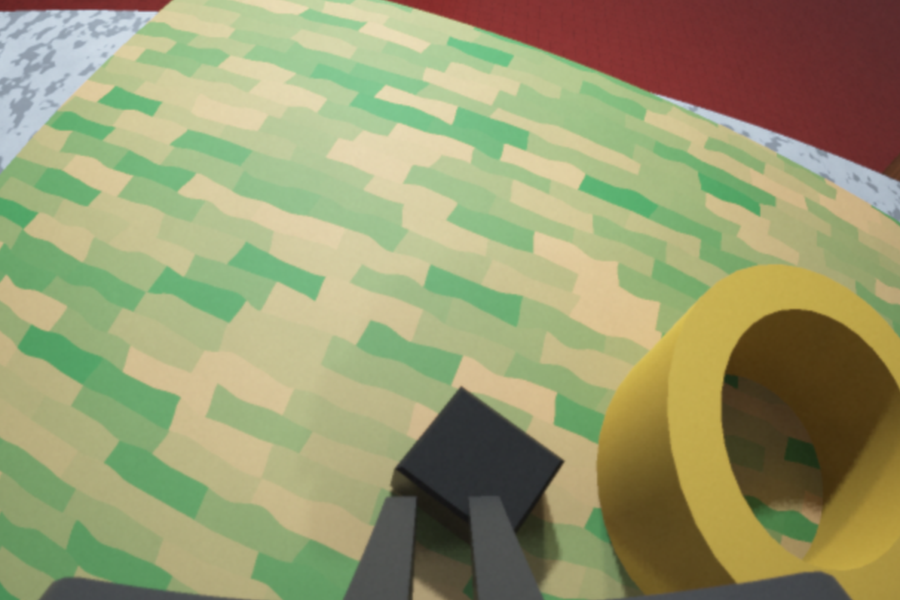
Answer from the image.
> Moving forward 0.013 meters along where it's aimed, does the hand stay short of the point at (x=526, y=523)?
Yep.
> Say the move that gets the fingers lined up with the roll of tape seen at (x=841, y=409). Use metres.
0.136 meters right, 0.003 meters up.
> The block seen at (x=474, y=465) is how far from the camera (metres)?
Roughly 0.152 meters.
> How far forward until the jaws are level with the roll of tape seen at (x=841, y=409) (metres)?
Roughly 0.039 meters.
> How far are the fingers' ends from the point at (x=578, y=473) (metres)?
Roughly 0.057 meters.
